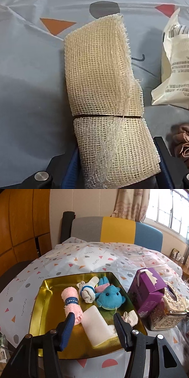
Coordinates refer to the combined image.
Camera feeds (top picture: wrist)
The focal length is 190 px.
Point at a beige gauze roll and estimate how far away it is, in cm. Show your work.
Pixel: (103, 75)
Opposite edges: (71, 113), (143, 95)
Size in pixels = √((143 - 71)² + (113 - 95)²) = 74 px
Physical size ≈ 4.3 cm
Distance = focal length · physical size / size in pixels = 190 · 4.3 / 74 = 11.0 cm
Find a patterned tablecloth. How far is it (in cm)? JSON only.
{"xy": [14, 91], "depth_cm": 13.0}
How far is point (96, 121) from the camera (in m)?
0.102
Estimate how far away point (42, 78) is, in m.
0.139
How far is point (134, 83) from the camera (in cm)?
11.0
